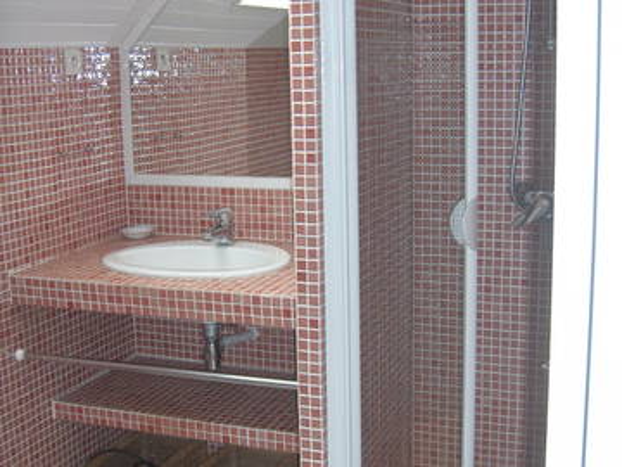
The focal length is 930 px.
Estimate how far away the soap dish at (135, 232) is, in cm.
293.0
